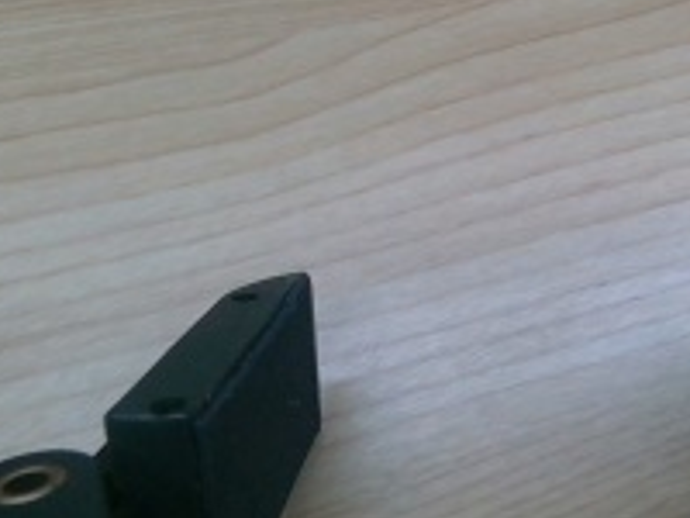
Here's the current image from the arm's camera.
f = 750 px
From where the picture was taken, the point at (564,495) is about 10.3cm away.
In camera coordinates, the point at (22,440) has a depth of 11.7cm.
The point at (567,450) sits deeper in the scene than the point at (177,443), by 4.0cm.
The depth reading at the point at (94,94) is 14.8cm.
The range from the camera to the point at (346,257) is 12.6cm.
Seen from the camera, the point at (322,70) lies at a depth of 14.6cm.
